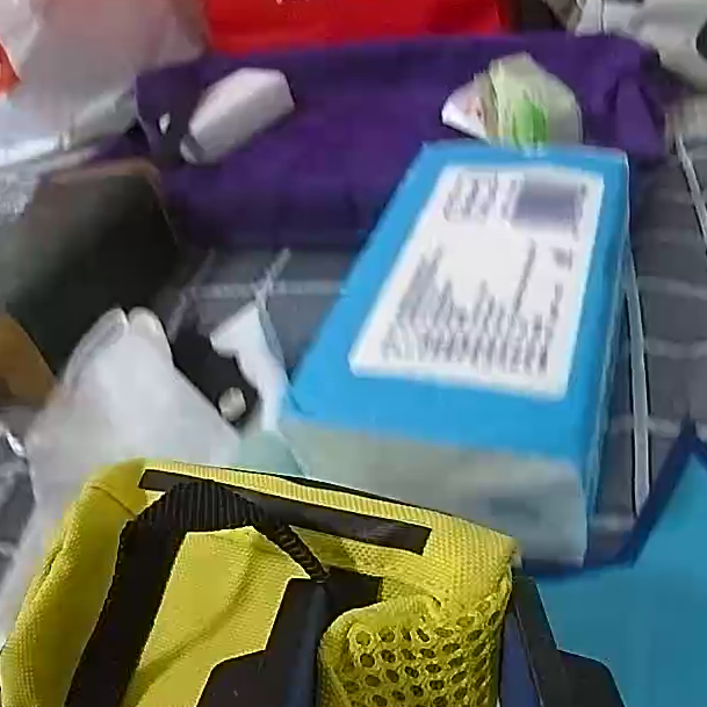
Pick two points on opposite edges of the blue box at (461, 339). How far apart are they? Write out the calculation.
True span ≈ 9.1 cm
Endpoints: (325, 320), (612, 360)
Apparent span = √((612 - 325)² + (360 - 320)²) = 290 px
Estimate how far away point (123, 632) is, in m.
0.131
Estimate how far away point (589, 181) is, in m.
0.256
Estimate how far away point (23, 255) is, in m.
0.290
